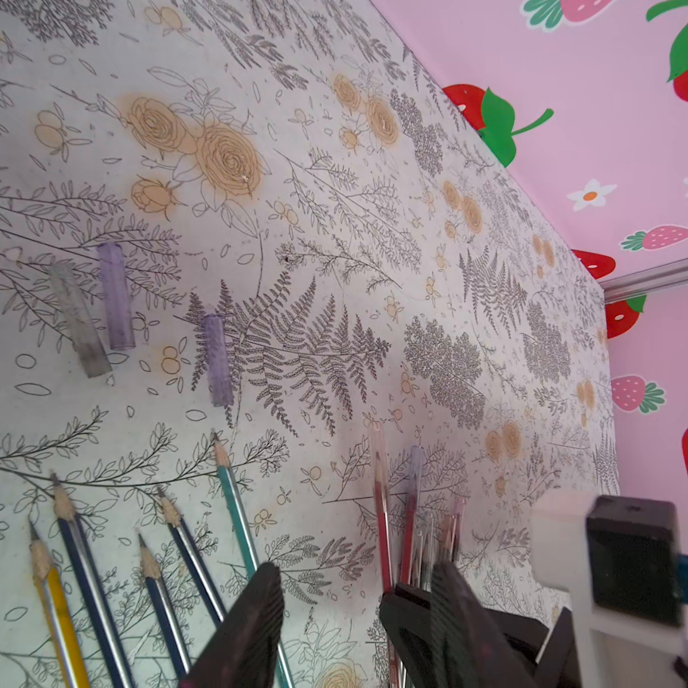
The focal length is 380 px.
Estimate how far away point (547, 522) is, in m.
0.14
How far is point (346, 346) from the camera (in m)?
0.27
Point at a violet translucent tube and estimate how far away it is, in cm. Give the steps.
Location: (113, 264)
Edge pixels: (109, 243), (123, 350)
Span in pixels = √((123 - 109)² + (350 - 243)²) = 108 px
True span ≈ 4.6 cm
Distance = focal length · true span / span in pixels = 380 · 4.6 / 108 = 16.2 cm
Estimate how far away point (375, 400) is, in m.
0.28
